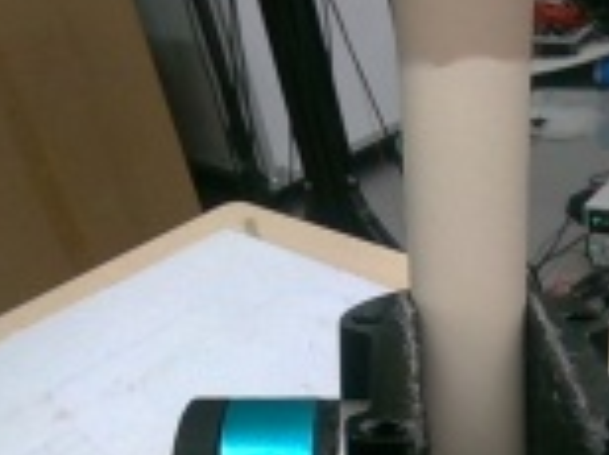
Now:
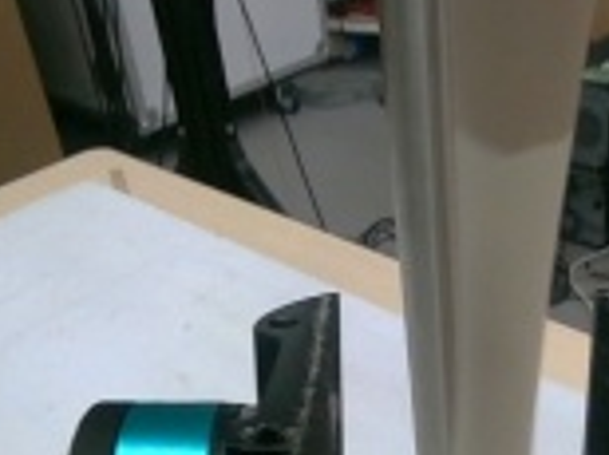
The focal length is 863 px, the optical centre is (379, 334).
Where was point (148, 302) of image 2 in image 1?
[277, 327]
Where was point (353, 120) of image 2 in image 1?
hidden
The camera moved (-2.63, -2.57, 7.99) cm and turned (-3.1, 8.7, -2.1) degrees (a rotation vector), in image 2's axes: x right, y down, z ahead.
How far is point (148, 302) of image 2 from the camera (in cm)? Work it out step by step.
Same point in image 1: (277, 327)
Lens distortion: small
With the camera's turn undone = (277, 327) rotated by (3.1, -8.7, 2.1) degrees = (141, 273)
Disparity in y = 273 − 302 = -29 px
Pixels from centre = 273 − 334 = -61 px
Depth = (focal length × move down − pixels from centre × move ahead) ÷ disparity = (863 × (-2.57) − (-61) × 7.99) ÷ (-29) = (-2217.91 − (-487.39)) ÷ (-29) = -1730.52 ÷ (-29) = 59.7 cm
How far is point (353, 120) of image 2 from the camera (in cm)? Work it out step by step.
Same point in image 1: hidden, so can't triangulate
Depth by eye ≈ 256.7 cm
